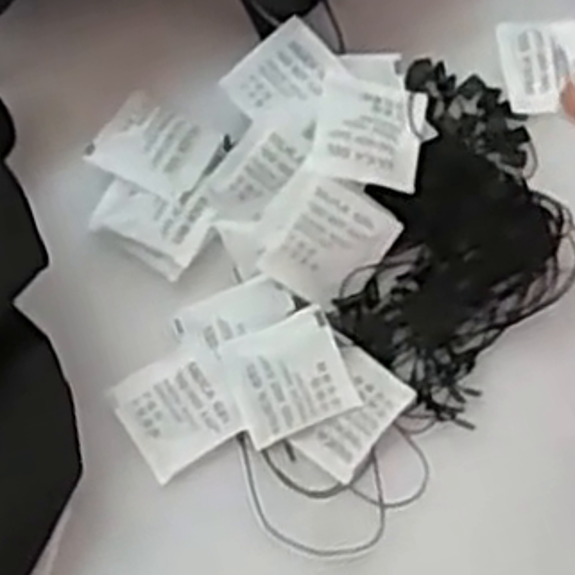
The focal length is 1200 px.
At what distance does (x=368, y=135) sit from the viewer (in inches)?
17.38

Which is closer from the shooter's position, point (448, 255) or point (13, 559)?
point (13, 559)

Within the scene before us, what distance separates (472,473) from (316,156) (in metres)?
0.127

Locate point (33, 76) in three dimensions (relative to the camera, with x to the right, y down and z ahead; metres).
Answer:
(-0.100, -0.083, 0.467)

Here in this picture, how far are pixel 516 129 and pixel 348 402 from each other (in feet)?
0.422

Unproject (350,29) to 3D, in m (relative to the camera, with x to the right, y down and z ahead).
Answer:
(0.025, -0.105, 0.491)

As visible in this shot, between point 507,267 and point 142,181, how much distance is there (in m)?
0.139

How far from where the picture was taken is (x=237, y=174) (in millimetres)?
447

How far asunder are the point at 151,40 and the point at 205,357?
13.4cm

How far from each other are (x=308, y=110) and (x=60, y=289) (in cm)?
11.4

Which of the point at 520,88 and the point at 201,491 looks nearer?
the point at 201,491

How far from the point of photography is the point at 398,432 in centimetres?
43.3

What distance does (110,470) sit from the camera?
1.387ft

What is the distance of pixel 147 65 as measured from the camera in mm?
476

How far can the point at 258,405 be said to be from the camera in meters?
0.430

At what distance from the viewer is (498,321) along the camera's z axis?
1.458 feet

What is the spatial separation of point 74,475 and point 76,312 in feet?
0.215

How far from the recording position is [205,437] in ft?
1.402

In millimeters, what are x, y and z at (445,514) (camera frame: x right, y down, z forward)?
(55, 80, 424)

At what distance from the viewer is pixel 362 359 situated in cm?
43.4

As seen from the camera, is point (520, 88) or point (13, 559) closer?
point (13, 559)
